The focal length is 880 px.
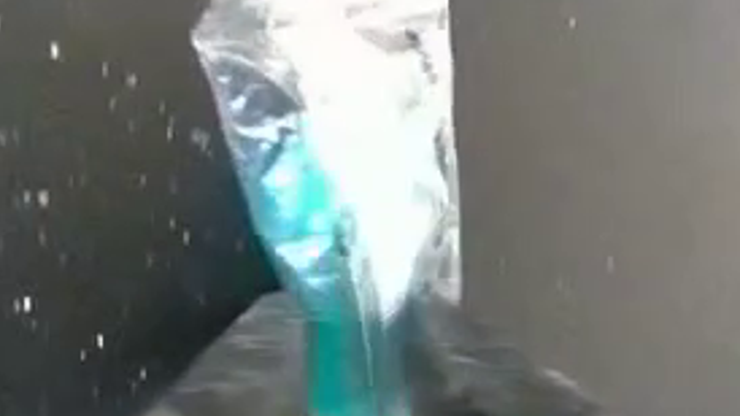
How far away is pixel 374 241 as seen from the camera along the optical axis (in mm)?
101

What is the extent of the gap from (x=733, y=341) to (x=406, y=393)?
96 millimetres

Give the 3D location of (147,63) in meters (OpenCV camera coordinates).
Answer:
(-0.025, -0.016, 0.094)

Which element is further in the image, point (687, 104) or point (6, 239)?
point (687, 104)

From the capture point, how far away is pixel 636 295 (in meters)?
0.155

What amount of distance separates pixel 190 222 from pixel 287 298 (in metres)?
0.014

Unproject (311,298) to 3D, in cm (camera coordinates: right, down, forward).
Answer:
(-0.7, 1.0, 9.9)

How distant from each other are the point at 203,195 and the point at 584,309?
7.3cm

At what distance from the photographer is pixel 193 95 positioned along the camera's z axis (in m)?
0.098

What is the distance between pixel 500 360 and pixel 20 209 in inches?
2.01

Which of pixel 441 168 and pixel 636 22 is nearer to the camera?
pixel 441 168

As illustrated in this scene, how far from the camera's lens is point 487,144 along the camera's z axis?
128 mm

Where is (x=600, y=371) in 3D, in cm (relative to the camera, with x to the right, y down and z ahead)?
(3.8, 2.8, 15.3)

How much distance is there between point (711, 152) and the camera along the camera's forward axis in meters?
0.162

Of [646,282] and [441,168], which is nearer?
[441,168]

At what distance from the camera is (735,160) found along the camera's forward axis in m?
0.167

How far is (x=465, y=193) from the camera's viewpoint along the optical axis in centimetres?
12.6

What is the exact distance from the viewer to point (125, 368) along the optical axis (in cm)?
9.8

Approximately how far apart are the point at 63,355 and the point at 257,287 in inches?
0.96

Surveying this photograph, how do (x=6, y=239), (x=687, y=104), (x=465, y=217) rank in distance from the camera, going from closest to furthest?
(x=6, y=239), (x=465, y=217), (x=687, y=104)

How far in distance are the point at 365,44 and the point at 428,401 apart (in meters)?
0.040

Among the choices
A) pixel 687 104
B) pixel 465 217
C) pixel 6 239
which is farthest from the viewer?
pixel 687 104

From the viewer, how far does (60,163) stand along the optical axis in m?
0.090
